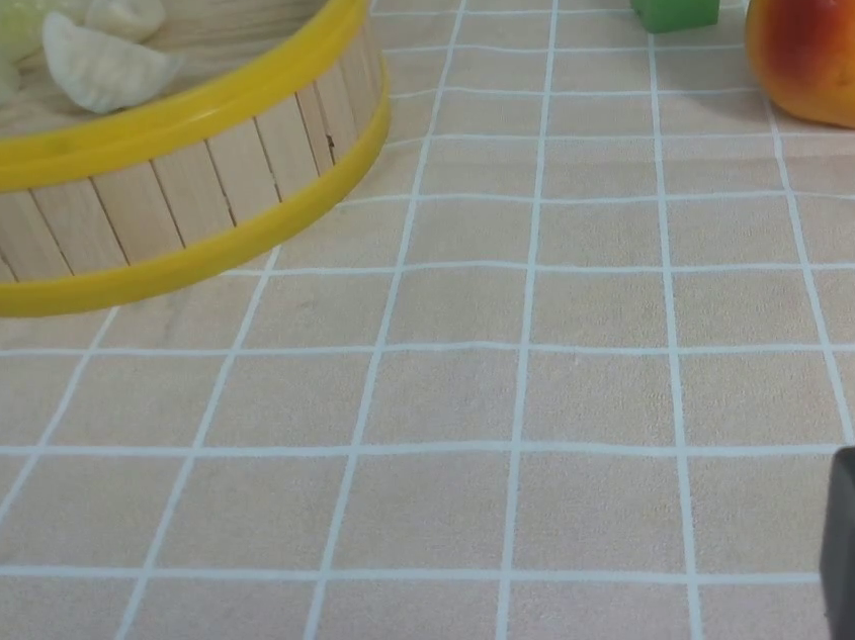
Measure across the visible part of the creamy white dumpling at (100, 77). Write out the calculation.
Physical size ≈ 3.1 cm
Opposite edges: (89, 110), (115, 36)
Size in the image = √((115 - 89)² + (110 - 36)²) = 78 px
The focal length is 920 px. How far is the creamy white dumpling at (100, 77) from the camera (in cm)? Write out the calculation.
Distance from the camera = focal length × physical size / size in the image = 920 × 3.1 / 78 = 36.6 cm
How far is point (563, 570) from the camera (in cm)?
24.2
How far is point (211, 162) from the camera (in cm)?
31.1
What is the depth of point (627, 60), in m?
0.434
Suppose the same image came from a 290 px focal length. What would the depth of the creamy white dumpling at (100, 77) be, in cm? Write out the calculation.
Distance from the camera = focal length × physical size / size in the image = 290 × 3.1 / 78 = 11.5 cm
